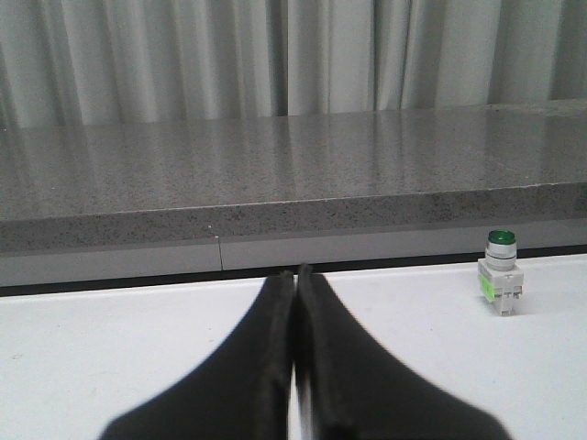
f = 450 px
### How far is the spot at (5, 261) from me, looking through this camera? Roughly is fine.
About 518mm from the camera.

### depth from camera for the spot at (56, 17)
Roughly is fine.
It's about 1037mm away.

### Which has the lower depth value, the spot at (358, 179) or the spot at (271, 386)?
Looks like the spot at (271, 386).

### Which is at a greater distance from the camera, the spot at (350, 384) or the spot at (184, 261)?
the spot at (184, 261)

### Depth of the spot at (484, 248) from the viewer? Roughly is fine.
I'd say 553mm.

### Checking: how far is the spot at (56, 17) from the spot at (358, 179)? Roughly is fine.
Just about 866mm.

